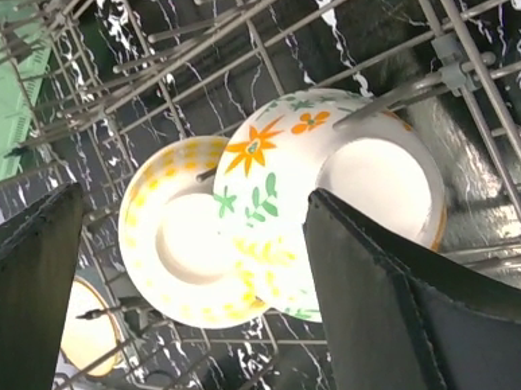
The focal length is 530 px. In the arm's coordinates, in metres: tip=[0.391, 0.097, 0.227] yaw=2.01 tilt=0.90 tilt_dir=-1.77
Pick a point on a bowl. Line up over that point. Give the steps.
Bowl: pixel (287, 152)
Spot straight below the gripper: (472, 60)
Error right in the picture ≈ -0.031 m
Error up in the picture ≈ -0.025 m
Picture right, in the arm's axes = (cos(yaw), sin(yaw)) = (cos(2.01), sin(2.01)) = (-0.425, 0.905)
Picture up, in the arm's axes = (-sin(yaw), cos(yaw)) = (-0.905, -0.425)
Move = error right × picture right + error up × picture up = -0.031 × (-0.425, 0.905) + (-0.025) × (-0.905, -0.425) = (0.036, -0.017) m
Goal = tip + move = (0.391, 0.097) + (0.036, -0.017) = (0.427, 0.080) m
Length of the move = √(0.036² + (-0.017)²) = 0.040 m
Lined up before moving (within 0.02 m)? 0.040 ≥ 0.02, so no
